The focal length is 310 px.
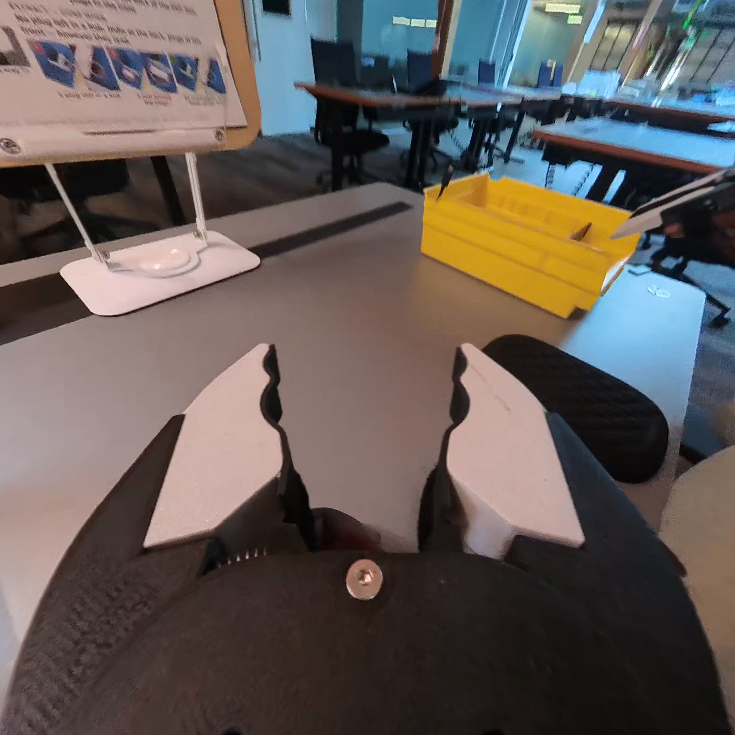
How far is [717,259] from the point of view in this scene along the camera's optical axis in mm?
1522

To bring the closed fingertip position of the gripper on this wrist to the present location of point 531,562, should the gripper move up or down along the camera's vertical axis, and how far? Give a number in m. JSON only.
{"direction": "down", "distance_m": 0.045}

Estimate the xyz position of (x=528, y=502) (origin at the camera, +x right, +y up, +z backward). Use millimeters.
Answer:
(34, -28, -64)

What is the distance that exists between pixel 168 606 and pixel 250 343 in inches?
12.92

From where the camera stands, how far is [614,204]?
7.121 ft

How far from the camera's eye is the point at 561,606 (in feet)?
0.15

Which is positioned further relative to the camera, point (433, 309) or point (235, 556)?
point (433, 309)

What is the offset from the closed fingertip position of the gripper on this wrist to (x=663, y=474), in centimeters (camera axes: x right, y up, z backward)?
(26.4, -10.5, -13.1)

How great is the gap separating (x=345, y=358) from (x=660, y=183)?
3.07 metres

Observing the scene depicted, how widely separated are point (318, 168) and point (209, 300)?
3.69m

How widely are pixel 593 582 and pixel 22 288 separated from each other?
596 mm

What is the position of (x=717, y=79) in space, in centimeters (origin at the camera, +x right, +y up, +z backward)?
(491.3, 404.3, -432.3)

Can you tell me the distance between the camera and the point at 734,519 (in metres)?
0.21

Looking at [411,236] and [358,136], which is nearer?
[411,236]

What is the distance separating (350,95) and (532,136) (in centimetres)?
121.2

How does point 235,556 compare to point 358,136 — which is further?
point 358,136

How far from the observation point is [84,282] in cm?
40.1

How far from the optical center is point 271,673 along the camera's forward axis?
0.132 feet

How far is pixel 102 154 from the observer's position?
12.46 inches

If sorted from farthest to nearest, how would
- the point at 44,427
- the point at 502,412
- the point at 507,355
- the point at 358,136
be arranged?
the point at 358,136, the point at 507,355, the point at 44,427, the point at 502,412

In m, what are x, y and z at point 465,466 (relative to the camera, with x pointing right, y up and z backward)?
(0.023, -0.023, -0.072)

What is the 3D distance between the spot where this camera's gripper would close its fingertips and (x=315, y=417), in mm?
163

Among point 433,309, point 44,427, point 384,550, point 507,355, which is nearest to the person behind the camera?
point 384,550

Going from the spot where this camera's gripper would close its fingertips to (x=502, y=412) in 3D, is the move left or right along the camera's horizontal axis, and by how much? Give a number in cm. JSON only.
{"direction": "right", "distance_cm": 3.9}

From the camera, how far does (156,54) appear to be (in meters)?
0.32

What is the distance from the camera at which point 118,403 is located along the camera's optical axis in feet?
0.92

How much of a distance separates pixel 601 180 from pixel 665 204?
4.628ft
